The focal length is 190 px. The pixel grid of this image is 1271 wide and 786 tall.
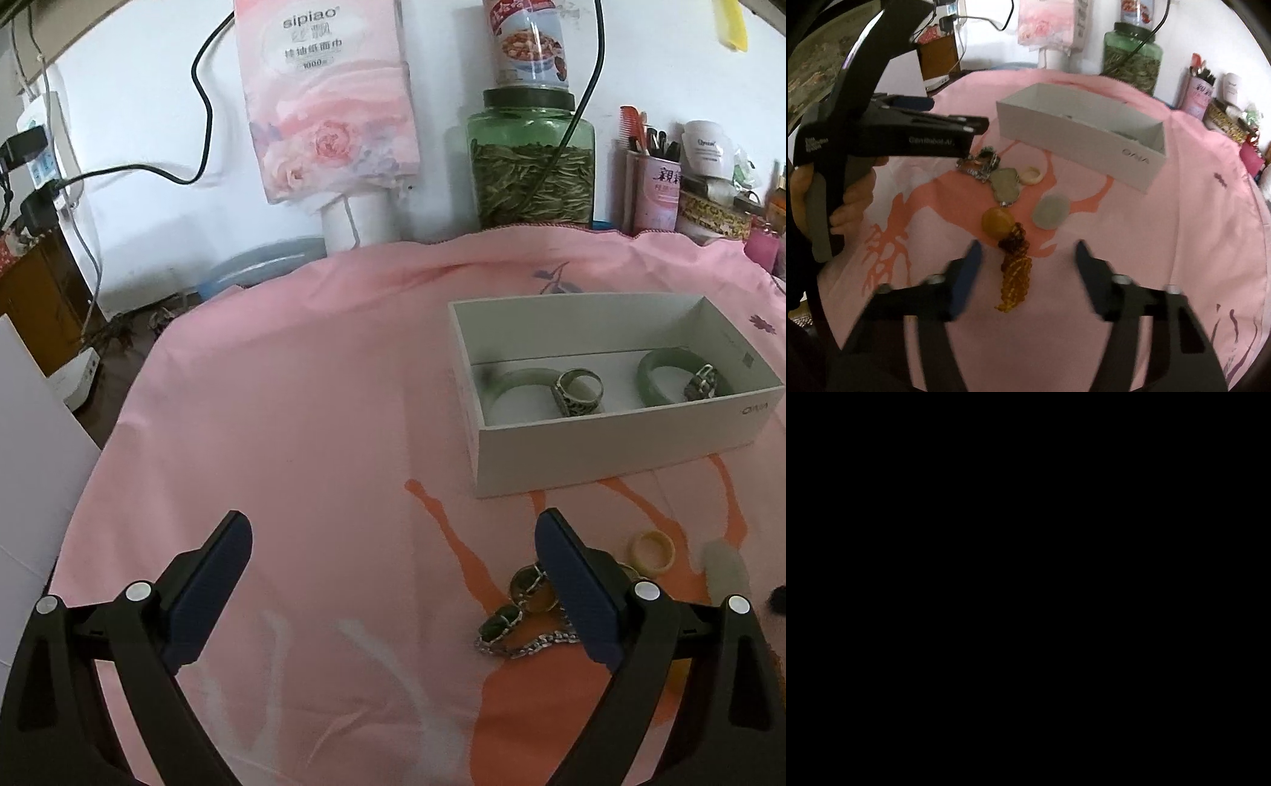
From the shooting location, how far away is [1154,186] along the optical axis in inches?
6.40

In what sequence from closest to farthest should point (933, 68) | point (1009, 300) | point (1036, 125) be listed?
point (1009, 300) < point (1036, 125) < point (933, 68)

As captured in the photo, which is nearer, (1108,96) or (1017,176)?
(1017,176)

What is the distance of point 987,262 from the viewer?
12.3cm

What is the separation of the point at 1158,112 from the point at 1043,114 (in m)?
0.263

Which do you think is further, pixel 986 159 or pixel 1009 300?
pixel 986 159

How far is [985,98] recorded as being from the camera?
0.302 m

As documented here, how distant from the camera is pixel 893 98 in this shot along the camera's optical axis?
0.132 metres

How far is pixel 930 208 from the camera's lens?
0.492 ft

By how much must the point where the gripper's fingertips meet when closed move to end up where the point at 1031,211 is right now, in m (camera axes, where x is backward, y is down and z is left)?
(-0.020, -0.025, -0.001)

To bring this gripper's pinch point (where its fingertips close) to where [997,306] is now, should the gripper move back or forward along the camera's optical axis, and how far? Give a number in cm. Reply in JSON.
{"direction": "back", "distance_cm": 4.3}

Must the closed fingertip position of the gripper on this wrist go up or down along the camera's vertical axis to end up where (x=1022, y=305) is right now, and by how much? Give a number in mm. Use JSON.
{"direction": "down", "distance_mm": 33}

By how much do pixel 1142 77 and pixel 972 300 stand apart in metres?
0.401

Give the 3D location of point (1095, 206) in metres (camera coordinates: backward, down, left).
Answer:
(-0.151, 0.008, -0.058)

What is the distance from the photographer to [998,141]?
214mm

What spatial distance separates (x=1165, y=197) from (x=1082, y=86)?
24.4cm

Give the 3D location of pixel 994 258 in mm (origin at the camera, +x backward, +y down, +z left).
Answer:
(-125, 43, 23)

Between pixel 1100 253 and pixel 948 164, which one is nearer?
pixel 1100 253

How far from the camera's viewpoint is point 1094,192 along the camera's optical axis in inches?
6.31

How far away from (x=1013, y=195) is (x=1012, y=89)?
0.275 metres

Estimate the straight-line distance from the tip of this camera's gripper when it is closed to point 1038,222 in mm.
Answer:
22

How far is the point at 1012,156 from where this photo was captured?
0.641 feet

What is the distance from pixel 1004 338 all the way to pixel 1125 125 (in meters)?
0.257

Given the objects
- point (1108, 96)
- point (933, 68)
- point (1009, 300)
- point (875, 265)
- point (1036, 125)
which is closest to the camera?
point (1009, 300)

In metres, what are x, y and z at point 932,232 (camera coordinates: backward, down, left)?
(-0.136, 0.028, 0.078)

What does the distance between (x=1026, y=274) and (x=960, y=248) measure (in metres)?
0.054

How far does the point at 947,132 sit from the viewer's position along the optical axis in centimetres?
9.8
